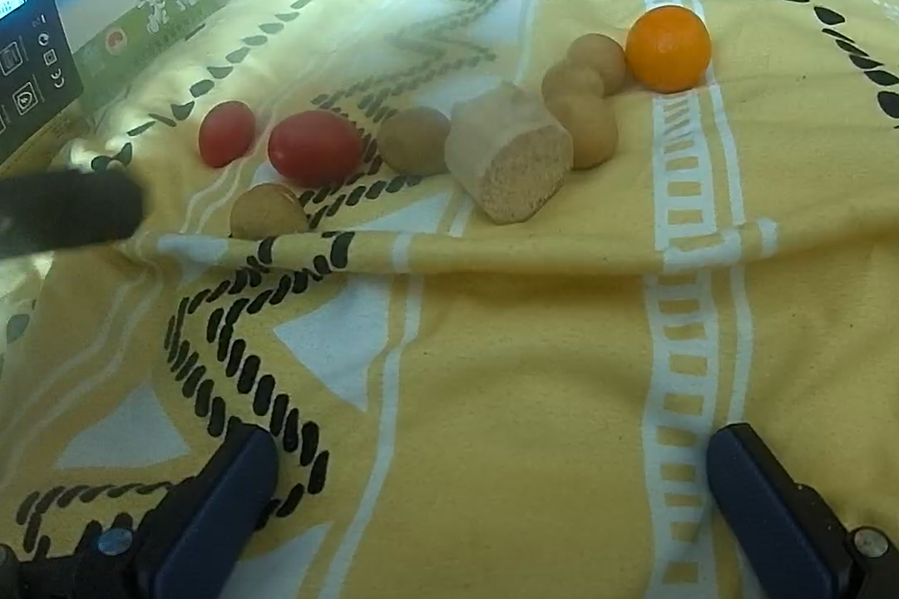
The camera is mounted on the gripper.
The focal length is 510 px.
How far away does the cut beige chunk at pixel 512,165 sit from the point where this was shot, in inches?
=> 5.0 in.
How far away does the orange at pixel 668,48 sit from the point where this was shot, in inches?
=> 6.5 in.
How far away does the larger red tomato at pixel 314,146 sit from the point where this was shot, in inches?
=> 6.1 in.
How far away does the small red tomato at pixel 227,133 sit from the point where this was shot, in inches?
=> 7.2 in.
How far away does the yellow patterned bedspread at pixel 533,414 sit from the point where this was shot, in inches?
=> 4.0 in.
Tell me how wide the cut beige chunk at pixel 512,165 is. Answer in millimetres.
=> 31 mm.
